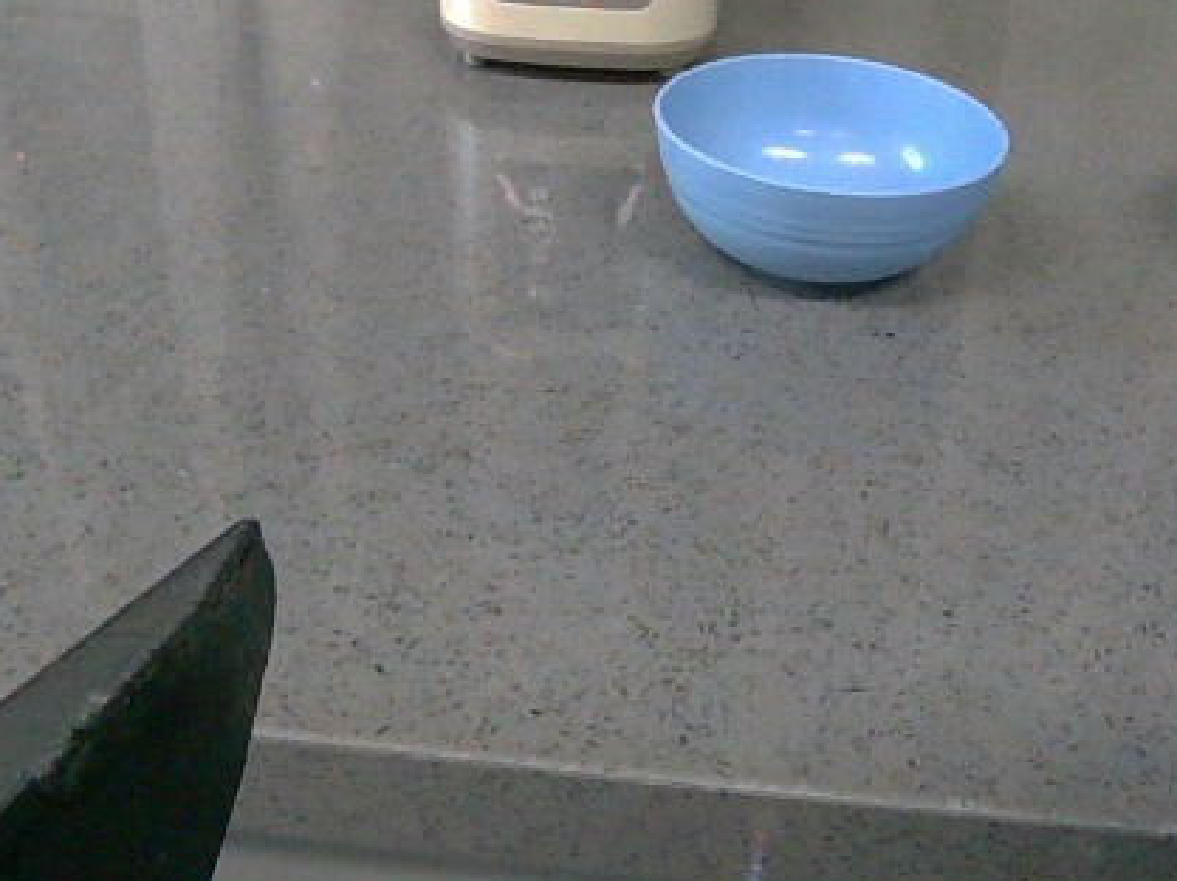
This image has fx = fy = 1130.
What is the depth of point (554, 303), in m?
0.416
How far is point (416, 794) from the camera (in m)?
0.260
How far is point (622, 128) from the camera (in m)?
0.555
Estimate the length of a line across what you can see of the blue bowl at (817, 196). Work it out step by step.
Physical size ≈ 12.3 cm
Edges: (664, 168), (997, 168)
Apparent size = 997 - 664 = 333 px
